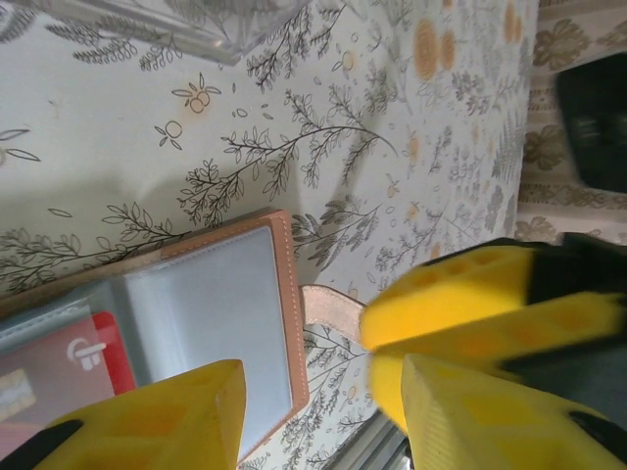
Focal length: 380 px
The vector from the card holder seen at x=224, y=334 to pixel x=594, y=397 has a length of 4 inches.
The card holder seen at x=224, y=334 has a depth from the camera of 6 inches.
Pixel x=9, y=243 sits 4 inches from the camera.
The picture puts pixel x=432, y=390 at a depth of 3 inches.
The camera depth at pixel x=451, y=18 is 11 inches.
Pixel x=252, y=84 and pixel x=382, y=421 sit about 10 inches from each other.
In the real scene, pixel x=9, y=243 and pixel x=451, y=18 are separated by 12 inches, point to point.
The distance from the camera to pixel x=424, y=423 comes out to 3 inches.
